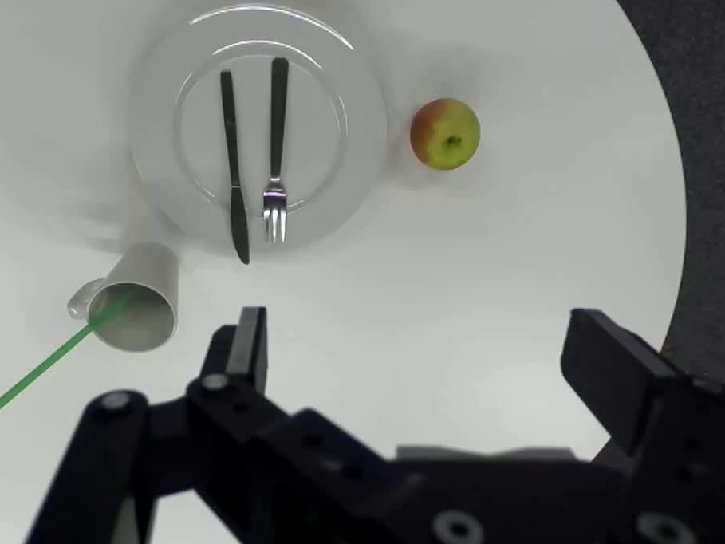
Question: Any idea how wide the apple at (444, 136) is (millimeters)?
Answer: Maybe 68 millimeters.

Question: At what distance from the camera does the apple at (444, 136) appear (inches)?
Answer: Close to 20.4 inches.

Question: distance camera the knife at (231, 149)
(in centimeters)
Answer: It's roughly 56.1 centimeters from the lens.

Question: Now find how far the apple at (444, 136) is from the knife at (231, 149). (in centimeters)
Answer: I'd say 21.2 centimeters.

